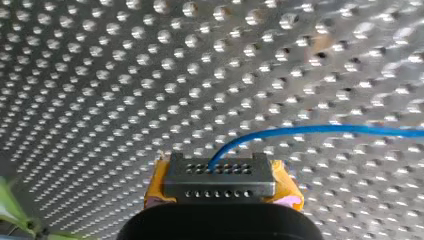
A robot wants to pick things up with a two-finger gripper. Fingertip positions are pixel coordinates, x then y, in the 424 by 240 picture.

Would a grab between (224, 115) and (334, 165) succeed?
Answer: Yes

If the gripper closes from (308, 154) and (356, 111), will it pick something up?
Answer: No

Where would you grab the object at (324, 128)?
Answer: [[292, 148], [338, 104]]

